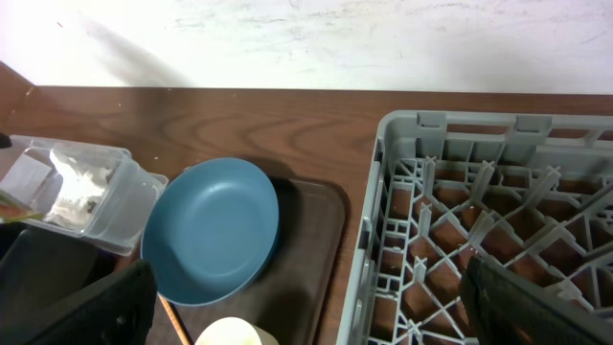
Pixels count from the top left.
Along where the gripper points, the separation between its tips and the round dark blue dish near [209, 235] is 301 millimeters.
To reach the round dark blue dish, the hand has to go left.
